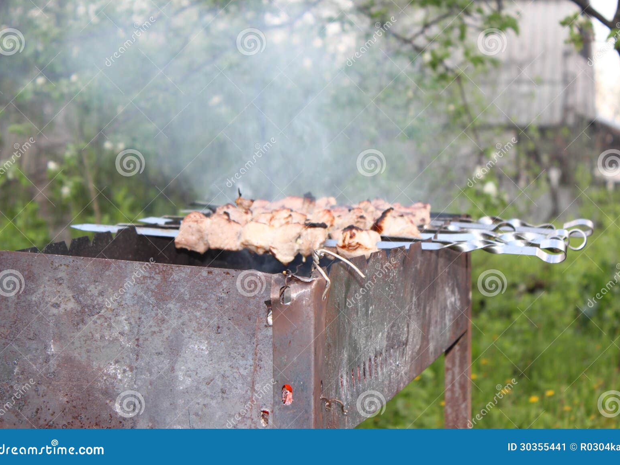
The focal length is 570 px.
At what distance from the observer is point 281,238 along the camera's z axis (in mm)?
2129

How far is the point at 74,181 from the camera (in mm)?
5768

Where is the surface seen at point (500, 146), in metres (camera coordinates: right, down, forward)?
(2.14, -0.97, 6.35)

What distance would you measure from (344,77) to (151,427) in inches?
169

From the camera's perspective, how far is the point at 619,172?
831 cm

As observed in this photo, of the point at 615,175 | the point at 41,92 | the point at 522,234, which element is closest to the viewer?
the point at 522,234

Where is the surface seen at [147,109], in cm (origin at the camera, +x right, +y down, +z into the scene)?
(-151, -115, 527)

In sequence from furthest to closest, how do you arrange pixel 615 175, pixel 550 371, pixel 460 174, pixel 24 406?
pixel 615 175
pixel 460 174
pixel 550 371
pixel 24 406

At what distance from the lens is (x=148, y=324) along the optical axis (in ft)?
5.55

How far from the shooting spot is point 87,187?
6694 millimetres

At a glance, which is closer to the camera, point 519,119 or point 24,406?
point 24,406

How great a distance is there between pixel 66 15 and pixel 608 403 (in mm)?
5524

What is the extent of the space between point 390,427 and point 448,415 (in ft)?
2.69

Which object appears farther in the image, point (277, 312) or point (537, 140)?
point (537, 140)

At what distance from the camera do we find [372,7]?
5085mm

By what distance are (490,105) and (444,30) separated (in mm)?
3047

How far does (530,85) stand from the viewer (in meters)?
8.31

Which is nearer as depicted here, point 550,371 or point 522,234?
point 522,234

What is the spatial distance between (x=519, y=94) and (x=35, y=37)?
248 inches

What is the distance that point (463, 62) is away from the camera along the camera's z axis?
4942mm

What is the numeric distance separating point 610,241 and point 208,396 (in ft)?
20.4

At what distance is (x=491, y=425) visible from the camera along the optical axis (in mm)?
3731

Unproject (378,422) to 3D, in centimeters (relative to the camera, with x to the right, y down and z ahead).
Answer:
(48, 133, 396)
